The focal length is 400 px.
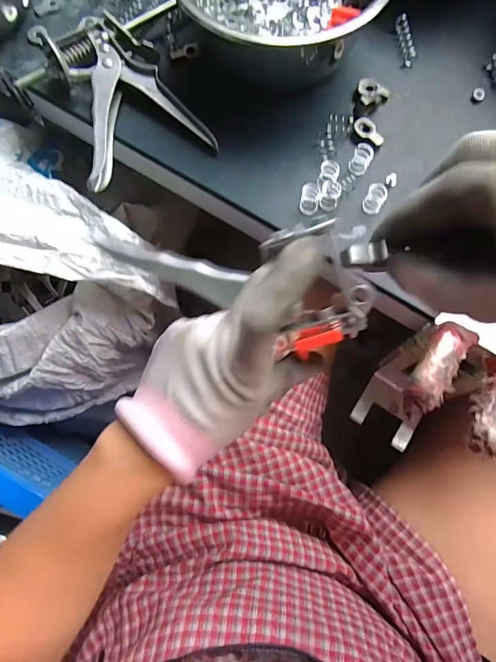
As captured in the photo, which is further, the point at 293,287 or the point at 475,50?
the point at 475,50

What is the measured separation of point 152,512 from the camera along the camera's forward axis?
0.362m

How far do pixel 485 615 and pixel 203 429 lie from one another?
1.128ft

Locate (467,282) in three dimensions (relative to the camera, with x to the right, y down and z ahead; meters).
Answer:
(0.088, -0.019, 0.161)

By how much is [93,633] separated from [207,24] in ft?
1.666

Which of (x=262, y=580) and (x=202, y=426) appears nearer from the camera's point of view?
(x=202, y=426)

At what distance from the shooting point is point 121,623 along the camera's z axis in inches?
12.66

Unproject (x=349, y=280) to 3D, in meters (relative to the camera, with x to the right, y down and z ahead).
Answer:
(0.058, -0.028, 0.230)

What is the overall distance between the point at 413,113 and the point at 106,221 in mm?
303

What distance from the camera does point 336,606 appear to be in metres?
0.315

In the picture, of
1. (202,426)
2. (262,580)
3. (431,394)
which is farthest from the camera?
(262,580)

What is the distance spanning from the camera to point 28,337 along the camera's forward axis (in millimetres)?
408

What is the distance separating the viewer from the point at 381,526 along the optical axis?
1.295 feet

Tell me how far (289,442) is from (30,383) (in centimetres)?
28.0

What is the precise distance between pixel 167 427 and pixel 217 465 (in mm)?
163

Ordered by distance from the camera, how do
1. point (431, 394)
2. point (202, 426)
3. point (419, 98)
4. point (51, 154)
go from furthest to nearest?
point (51, 154) > point (419, 98) > point (431, 394) > point (202, 426)

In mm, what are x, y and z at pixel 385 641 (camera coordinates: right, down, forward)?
(105, 239, 300)

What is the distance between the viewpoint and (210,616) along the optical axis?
285 mm

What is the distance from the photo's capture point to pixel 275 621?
28.5 cm

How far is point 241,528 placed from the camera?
1.144ft

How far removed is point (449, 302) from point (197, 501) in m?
0.285

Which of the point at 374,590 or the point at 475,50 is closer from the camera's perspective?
the point at 374,590

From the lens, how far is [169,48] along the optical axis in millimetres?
379
